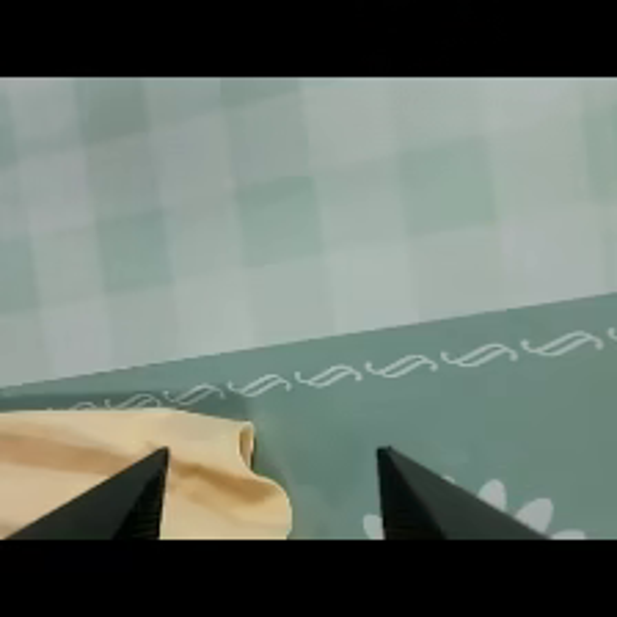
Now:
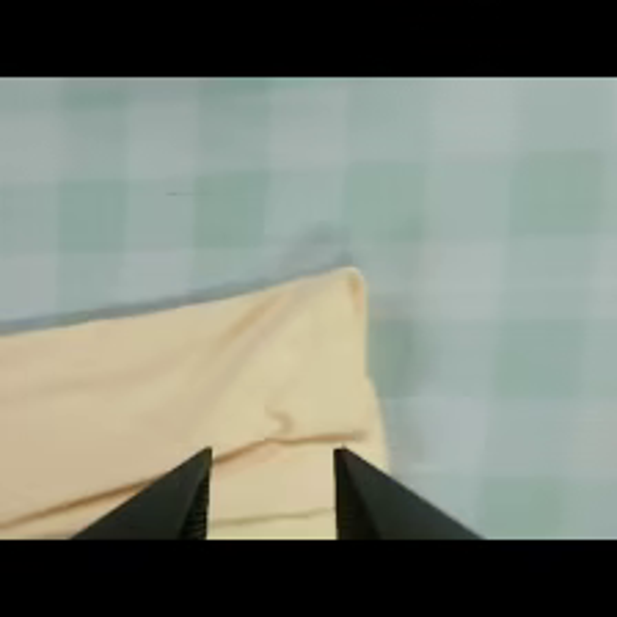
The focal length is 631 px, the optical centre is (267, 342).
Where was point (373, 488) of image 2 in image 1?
on the gripper
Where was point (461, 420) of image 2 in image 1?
[362, 114]
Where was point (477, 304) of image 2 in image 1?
out of view
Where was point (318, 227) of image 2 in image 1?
out of view
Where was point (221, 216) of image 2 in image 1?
out of view
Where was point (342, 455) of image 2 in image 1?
on the gripper
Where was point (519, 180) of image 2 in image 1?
out of view
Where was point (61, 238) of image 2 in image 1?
out of view
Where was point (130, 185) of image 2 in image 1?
out of view
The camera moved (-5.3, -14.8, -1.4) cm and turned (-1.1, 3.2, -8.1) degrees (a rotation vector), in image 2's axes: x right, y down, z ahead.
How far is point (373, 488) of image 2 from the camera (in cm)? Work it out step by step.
Same point in image 1: it moves with the camera, so can't triangulate
Depth ≈ 16.0 cm
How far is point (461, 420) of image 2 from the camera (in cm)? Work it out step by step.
Same point in image 1: (362, 114)
Lens distortion: small
Corrected for the turn = (362, 114) rotated by (1.1, -3.2, 8.1) degrees = (359, 115)
Parallax in y = 115 - 420 = -305 px
Pixels from centre = 115 - 342 = -227 px
Depth = (focal length · move down - pixels from centre · move ahead) / parallax = (631 · (-14.8) - (-227) · (-1.4)) / (-305) = (-9338.8 - 317.8) / (-305) = -9656.6 / (-305) = 31.7 cm
